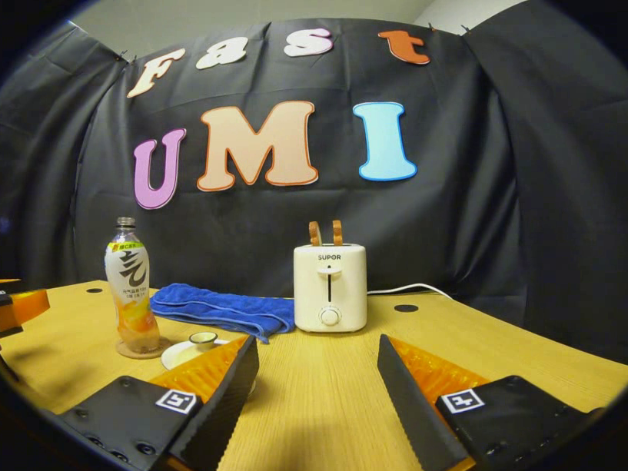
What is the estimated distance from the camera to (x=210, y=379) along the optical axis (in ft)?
0.290

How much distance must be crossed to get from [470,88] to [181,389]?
1.137m

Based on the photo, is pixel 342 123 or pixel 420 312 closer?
pixel 420 312

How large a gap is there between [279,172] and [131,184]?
67.1 cm

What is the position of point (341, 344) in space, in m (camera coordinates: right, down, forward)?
(0.045, 0.210, 0.379)

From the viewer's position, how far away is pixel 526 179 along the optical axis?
52.8 cm

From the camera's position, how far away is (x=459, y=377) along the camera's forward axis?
81mm

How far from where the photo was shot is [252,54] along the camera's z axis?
806mm

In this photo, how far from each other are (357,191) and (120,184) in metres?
0.998

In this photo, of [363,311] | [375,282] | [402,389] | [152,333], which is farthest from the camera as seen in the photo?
[375,282]

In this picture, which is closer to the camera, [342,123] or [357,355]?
[357,355]

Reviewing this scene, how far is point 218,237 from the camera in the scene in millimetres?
809

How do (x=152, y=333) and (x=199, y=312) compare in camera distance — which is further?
(x=199, y=312)

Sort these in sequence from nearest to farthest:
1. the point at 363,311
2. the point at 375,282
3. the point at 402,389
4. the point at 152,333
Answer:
1. the point at 402,389
2. the point at 152,333
3. the point at 363,311
4. the point at 375,282

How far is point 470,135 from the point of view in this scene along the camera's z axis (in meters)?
0.671

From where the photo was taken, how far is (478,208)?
2.113 feet

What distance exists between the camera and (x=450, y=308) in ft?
1.658

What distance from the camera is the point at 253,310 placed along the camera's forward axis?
482mm

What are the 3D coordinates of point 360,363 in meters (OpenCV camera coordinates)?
(0.064, 0.208, 0.306)

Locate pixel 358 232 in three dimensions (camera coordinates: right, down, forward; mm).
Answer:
(141, -11, 773)

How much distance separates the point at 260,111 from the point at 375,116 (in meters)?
0.423

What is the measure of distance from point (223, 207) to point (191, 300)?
0.417 metres

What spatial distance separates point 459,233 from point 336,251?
505 millimetres
